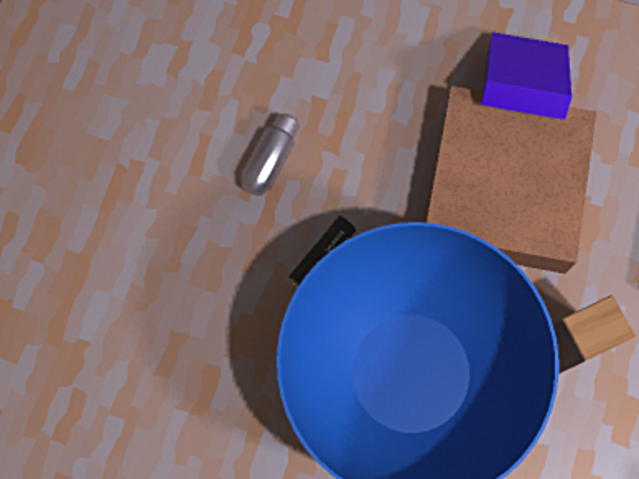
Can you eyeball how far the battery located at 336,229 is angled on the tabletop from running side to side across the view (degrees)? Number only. 51
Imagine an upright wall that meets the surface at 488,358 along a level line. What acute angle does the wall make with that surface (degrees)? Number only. 49
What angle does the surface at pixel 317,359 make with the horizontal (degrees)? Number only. 51
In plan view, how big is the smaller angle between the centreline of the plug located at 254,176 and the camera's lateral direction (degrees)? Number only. 64
